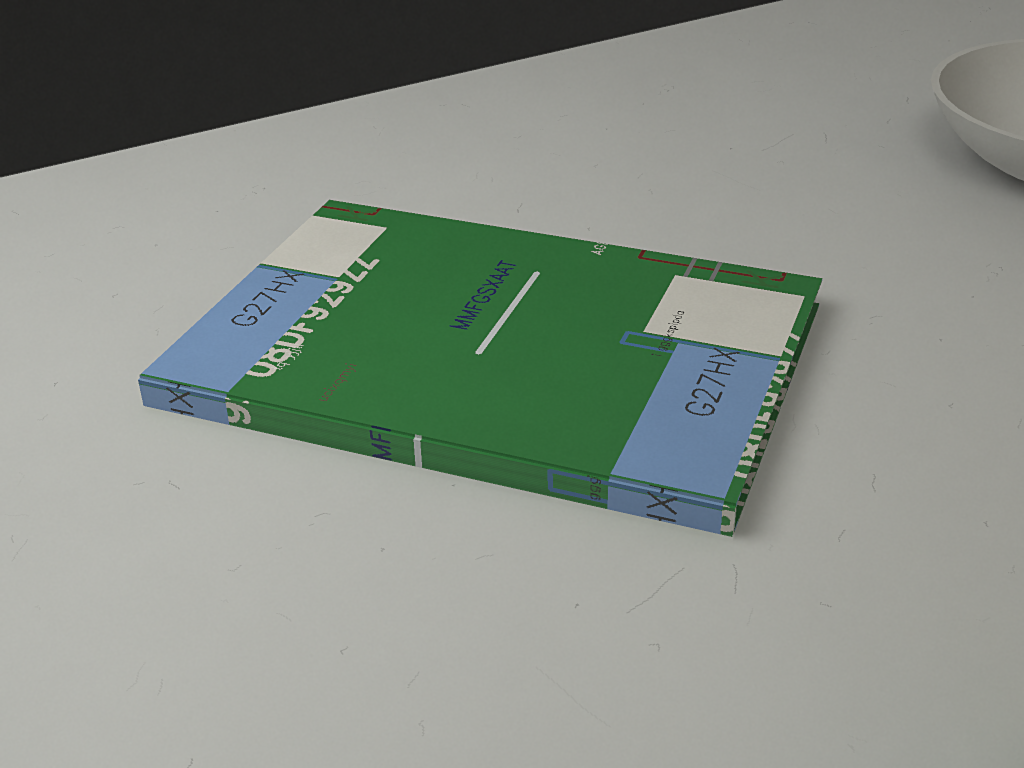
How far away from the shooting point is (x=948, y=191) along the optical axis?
50.5cm

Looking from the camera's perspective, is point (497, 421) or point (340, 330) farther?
point (340, 330)

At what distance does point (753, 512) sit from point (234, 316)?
0.173 m

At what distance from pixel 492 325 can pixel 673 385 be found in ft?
0.204

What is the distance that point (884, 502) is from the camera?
1.166 ft

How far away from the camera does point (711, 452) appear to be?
0.358m

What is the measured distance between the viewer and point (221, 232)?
49.0cm

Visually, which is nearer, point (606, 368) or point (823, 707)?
point (823, 707)

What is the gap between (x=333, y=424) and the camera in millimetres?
375

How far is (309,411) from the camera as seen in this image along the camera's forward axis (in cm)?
37.7

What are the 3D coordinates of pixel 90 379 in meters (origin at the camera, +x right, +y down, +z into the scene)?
(-0.129, -0.001, 0.412)

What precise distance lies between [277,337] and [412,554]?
3.94 inches

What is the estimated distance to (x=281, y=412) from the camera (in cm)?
38.0

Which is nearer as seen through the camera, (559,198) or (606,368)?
(606,368)

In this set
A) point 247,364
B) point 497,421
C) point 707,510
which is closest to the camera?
point 707,510

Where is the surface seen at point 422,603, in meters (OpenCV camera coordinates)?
(-0.022, 0.053, 0.327)

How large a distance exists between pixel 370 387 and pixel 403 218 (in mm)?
105

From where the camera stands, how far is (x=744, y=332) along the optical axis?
407 millimetres

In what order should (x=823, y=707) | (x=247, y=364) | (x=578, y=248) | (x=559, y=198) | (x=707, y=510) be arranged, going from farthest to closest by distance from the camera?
(x=559, y=198) > (x=578, y=248) > (x=247, y=364) > (x=707, y=510) > (x=823, y=707)

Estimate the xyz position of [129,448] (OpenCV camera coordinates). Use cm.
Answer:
(-10.8, 1.8, 38.2)

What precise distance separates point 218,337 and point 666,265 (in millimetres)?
145

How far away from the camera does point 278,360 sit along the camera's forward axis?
399mm
